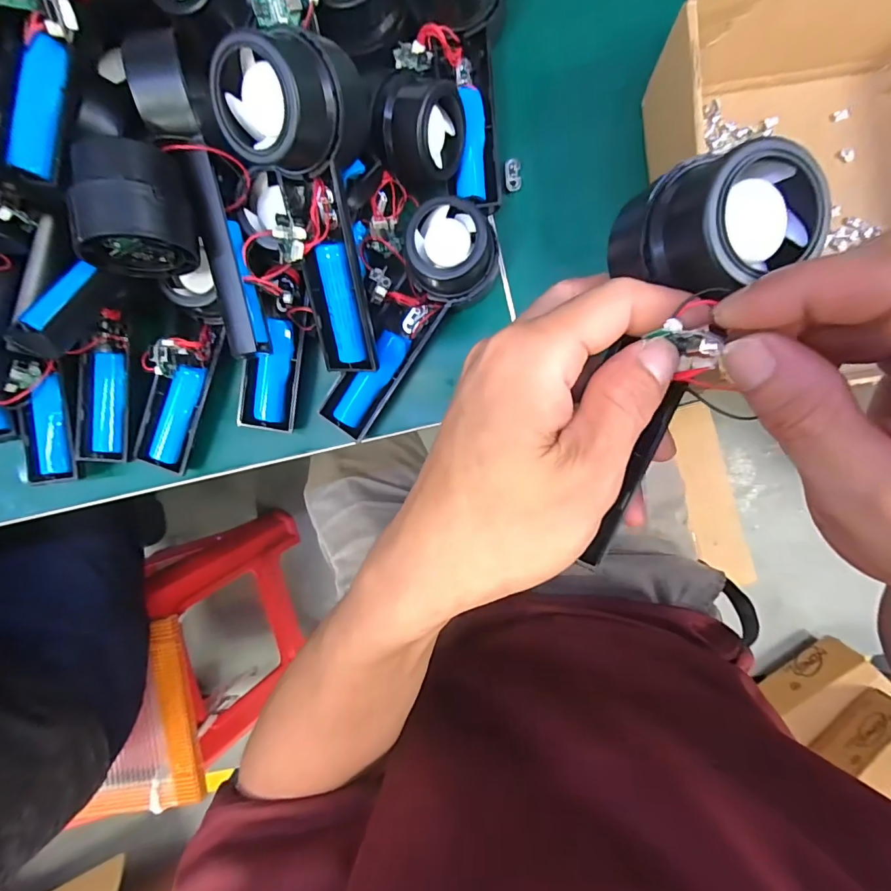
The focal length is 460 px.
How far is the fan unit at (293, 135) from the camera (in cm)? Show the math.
Edges: (321, 36), (330, 369)
Actual size ≈ 17.9 cm
Size in the image = sqrt((330 - 321)^2 + (369 - 36)^2) = 333 px
Distance = focal length * actual size / size in the image = 460 * 17.9 / 333 = 24.7 cm
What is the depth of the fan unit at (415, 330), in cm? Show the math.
Edges: (476, 205), (349, 436)
Actual size ≈ 16.9 cm
Size in the image = sqrt((476 - 349)^2 + (436 - 205)^2) = 264 px
Distance = focal length * actual size / size in the image = 460 * 16.9 / 264 = 29.4 cm
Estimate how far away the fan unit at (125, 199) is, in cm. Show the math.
Edges: (132, 139), (133, 277)
Actual size ≈ 7.0 cm
Size in the image = sqrt((133 - 132)^2 + (277 - 139)^2) = 138 px
Distance = focal length * actual size / size in the image = 460 * 7.0 / 138 = 23.3 cm
